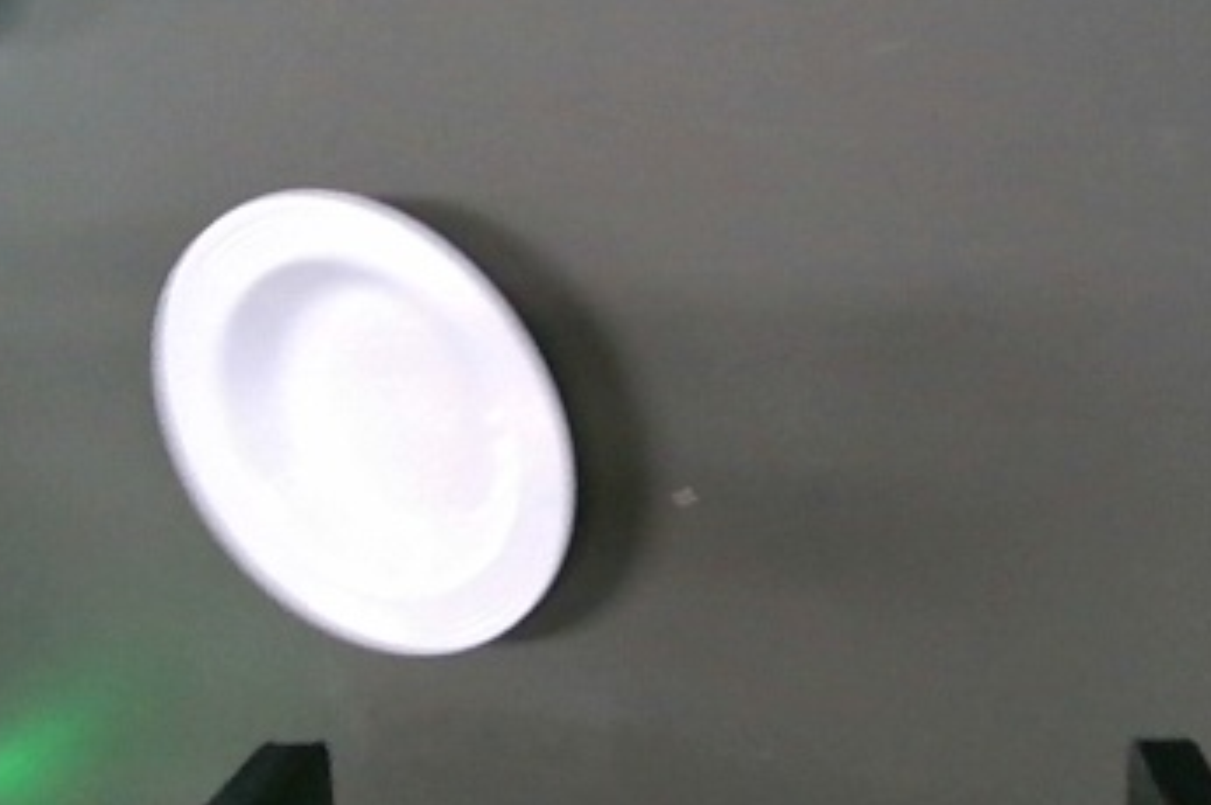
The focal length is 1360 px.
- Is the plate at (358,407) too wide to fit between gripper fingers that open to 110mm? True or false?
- True
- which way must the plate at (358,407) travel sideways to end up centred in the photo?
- Right
